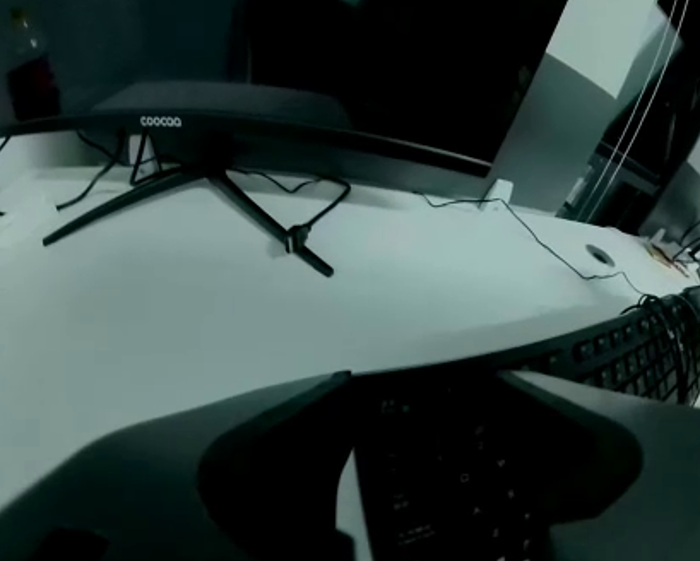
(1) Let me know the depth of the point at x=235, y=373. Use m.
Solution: 0.175 metres.
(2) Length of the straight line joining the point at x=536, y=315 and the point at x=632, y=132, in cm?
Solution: Straight line: 100.7 centimetres.
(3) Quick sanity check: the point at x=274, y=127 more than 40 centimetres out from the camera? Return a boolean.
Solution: false
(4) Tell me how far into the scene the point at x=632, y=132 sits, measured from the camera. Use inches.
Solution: About 18.8 inches from the camera.
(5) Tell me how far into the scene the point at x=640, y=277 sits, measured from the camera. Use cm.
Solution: It's roughly 29.3 centimetres from the lens.
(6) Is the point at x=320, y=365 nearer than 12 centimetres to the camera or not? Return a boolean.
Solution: false
